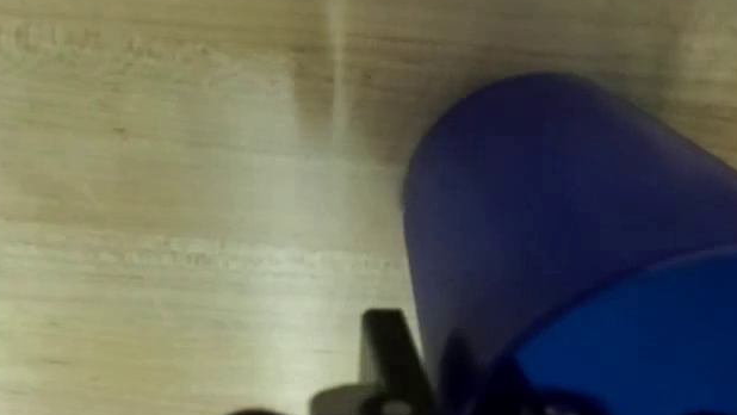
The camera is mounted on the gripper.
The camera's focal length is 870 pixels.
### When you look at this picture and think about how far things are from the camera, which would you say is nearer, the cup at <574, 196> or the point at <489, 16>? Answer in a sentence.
Looking at the cup at <574, 196> and the point at <489, 16>, what sits nearer the lens is the cup at <574, 196>.

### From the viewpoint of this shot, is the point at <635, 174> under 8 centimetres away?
no

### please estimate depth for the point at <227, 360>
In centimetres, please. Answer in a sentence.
The estimated depth of the point at <227, 360> from the camera is 24.7 centimetres.

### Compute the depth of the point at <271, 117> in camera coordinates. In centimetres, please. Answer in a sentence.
From where the picture was taken, the point at <271, 117> is about 21.4 centimetres away.

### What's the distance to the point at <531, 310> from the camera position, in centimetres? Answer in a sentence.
The point at <531, 310> has a depth from the camera of 13.7 centimetres.

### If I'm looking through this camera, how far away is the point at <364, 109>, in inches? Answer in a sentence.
The point at <364, 109> lies at roughly 8.5 inches from the camera.

